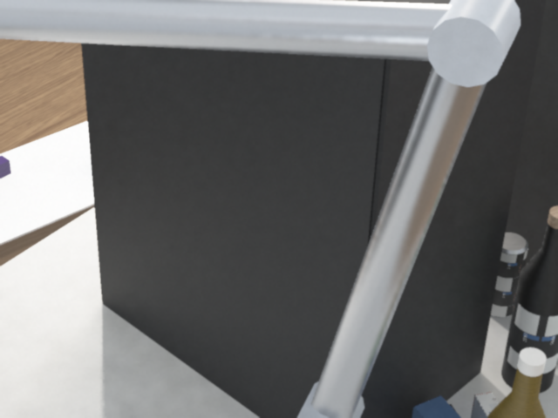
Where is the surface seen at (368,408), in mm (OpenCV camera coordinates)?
(115, 257, 1524)

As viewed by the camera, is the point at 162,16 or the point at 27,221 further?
the point at 27,221

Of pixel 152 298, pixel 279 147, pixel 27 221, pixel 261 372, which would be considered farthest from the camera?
pixel 27 221

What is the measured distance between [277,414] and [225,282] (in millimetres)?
203

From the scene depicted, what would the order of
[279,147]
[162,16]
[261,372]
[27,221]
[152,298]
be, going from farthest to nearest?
1. [27,221]
2. [152,298]
3. [261,372]
4. [279,147]
5. [162,16]

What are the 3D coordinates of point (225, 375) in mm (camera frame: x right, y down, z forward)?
(-76, 238, 1690)

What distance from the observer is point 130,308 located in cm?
180.3

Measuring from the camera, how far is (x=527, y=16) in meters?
1.381

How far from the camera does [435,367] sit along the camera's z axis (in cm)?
162.6

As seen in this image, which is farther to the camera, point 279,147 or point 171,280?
point 171,280

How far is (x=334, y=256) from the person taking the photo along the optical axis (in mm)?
1400

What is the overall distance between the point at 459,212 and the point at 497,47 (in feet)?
1.467

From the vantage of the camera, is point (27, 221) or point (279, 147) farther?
point (27, 221)

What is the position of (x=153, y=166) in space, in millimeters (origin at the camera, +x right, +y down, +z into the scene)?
(-169, -57, 1593)

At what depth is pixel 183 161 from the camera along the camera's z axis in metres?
1.537

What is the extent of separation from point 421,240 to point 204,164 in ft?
1.224

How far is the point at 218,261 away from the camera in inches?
62.15

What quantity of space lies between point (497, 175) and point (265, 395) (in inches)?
17.41

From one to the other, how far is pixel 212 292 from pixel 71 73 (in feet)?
9.322

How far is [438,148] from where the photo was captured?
1147mm

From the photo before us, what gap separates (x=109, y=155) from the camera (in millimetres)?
1659

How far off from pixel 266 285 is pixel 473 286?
0.958 feet

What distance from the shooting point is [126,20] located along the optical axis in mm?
1197
